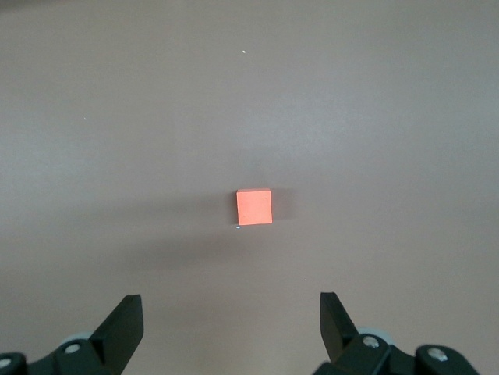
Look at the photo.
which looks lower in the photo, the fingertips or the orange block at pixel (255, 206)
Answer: The fingertips are lower in the photo.
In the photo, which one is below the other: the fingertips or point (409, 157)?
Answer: In the photo, the fingertips are below point (409, 157).
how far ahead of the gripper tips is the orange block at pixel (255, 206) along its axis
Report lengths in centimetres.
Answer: 38.9 cm forward.
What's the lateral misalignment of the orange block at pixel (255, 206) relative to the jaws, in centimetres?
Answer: About 2.1 cm right.
